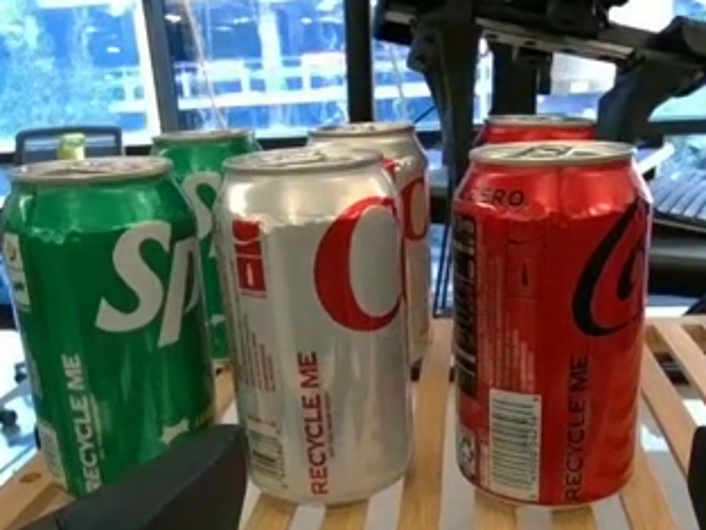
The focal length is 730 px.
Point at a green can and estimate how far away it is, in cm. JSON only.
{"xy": [100, 226], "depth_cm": 23.3}
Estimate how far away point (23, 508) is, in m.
0.279
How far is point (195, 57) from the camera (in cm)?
338.3
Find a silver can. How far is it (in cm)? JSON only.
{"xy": [411, 161], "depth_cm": 35.6}
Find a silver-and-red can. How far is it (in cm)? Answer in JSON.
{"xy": [305, 210], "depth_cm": 22.7}
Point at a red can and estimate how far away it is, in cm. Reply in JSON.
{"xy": [551, 208], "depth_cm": 21.8}
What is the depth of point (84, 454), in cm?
25.6
